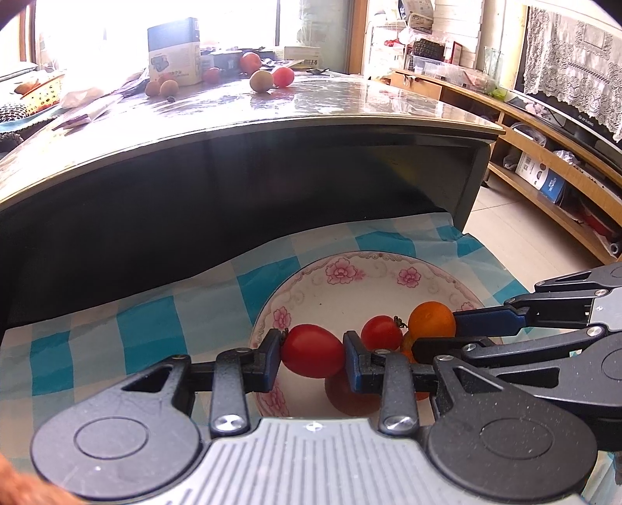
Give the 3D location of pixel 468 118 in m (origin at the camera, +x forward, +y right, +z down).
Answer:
(0.246, 0.167, -0.162)

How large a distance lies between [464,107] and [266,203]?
1518 millimetres

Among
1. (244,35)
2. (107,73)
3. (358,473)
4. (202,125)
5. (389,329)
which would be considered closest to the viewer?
(358,473)

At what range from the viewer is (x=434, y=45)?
1202mm

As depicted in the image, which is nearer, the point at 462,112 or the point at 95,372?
the point at 95,372

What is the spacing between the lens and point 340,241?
10.16 inches

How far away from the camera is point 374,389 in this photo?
100mm

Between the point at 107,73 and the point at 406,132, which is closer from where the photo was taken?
the point at 406,132

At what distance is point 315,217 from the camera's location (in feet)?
0.830

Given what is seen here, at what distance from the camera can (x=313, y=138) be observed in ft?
0.614

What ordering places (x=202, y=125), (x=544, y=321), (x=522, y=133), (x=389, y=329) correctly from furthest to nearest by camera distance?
1. (x=522, y=133)
2. (x=389, y=329)
3. (x=202, y=125)
4. (x=544, y=321)

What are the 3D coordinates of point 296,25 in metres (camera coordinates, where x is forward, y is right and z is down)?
(1.833, -0.145, -2.105)

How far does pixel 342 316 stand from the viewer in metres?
0.223

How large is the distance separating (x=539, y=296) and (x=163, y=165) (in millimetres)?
237

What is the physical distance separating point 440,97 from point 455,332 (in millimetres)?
1462

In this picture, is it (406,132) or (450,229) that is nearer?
(406,132)

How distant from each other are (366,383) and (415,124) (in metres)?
0.199

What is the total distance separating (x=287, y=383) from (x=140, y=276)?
148 millimetres

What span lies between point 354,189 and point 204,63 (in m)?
0.378

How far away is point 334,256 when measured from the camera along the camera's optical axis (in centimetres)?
23.4

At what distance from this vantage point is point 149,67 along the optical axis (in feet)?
1.129

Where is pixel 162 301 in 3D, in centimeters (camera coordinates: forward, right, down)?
(21.7, -12.5, 2.7)

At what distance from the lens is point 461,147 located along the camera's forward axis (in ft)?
0.837
